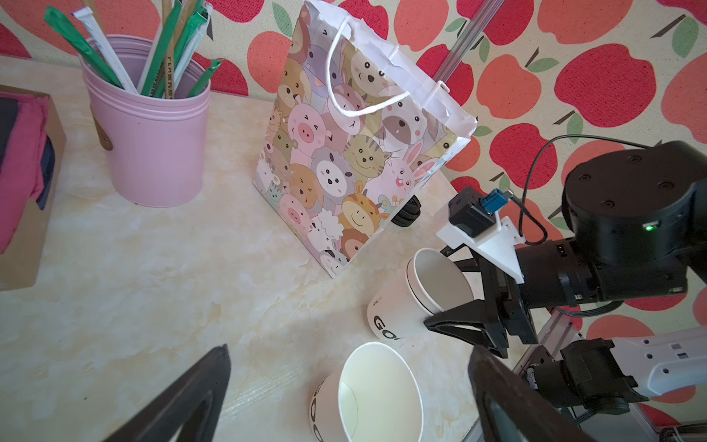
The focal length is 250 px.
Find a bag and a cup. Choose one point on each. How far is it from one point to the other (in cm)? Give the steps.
Bag: pixel (352, 152), depth: about 29.0 cm
Cup: pixel (394, 315), depth: about 32.5 cm
Difference across the image: about 19.9 cm
Depth difference = 32.5 - 29.0 = 3.5 cm
Straight-line distance = sqrt(difference across the image^2 + depth difference^2) = sqrt(19.9^2 + 3.5^2) = 20.2 cm
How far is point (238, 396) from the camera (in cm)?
26.4
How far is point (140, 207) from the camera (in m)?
0.326
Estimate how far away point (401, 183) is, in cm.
27.2
